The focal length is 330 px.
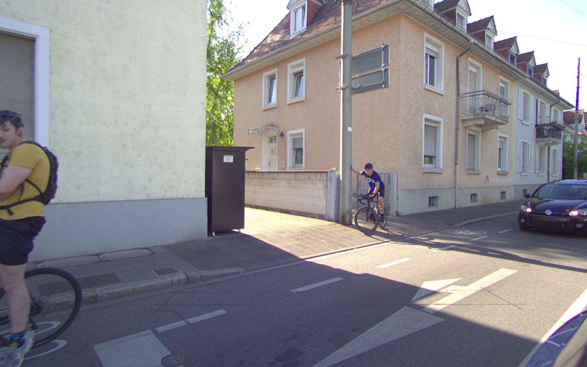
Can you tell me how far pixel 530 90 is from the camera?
22.2 metres

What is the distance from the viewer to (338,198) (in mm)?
9971

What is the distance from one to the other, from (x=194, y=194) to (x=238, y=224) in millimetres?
1300

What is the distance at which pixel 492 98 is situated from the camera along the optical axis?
17.8m

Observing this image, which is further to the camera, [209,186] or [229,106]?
[229,106]

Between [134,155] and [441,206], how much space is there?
40.3 feet

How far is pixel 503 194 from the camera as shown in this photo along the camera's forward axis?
19.1 meters

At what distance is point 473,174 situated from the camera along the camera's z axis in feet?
53.9

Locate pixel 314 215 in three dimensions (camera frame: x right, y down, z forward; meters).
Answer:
(0.67, 0.98, 10.60)

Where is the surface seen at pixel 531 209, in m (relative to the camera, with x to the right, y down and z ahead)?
(6.67, 0.70, 9.48)

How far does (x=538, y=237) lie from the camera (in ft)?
28.3

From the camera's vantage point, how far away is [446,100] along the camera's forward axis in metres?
14.4

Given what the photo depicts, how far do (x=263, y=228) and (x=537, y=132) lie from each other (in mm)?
23717

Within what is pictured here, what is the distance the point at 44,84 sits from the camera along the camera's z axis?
5.28m

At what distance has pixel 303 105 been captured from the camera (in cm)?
1594

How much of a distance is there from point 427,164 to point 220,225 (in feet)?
32.3

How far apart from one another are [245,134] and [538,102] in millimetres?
20406

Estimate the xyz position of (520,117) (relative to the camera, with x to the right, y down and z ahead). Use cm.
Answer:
(1419, -399, 2095)

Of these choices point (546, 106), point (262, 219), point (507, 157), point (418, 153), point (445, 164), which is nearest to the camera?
point (262, 219)

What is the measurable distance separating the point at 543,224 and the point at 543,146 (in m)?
20.1

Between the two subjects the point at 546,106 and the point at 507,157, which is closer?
the point at 507,157

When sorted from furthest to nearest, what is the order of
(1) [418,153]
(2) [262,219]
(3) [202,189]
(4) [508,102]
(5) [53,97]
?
(4) [508,102], (1) [418,153], (2) [262,219], (3) [202,189], (5) [53,97]

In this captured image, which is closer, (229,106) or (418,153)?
(418,153)
